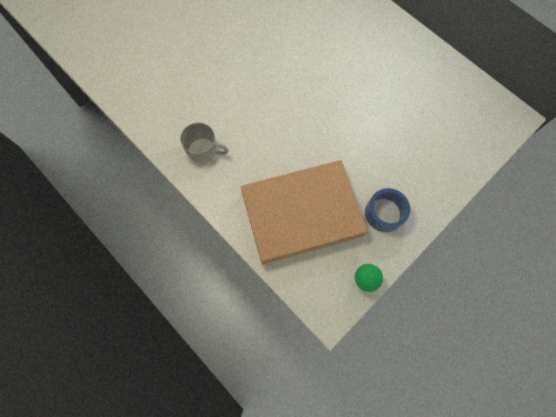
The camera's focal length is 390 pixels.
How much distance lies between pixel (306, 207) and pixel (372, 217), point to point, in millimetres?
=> Roughly 155 mm.
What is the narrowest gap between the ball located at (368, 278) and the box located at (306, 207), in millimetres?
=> Roughly 66 mm.
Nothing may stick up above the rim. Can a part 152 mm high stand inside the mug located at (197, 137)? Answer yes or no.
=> No.
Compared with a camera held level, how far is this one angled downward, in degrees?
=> Roughly 72°.
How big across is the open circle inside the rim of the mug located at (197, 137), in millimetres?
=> Roughly 79 mm.
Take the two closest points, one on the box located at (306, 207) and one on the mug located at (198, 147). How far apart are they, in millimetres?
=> Roughly 97 mm.
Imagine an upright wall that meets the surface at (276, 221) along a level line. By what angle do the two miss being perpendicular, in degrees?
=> Roughly 0°.
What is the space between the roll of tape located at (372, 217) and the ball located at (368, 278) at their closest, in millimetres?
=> Roughly 91 mm.
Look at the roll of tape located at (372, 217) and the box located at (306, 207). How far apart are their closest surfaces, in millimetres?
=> Roughly 21 mm.
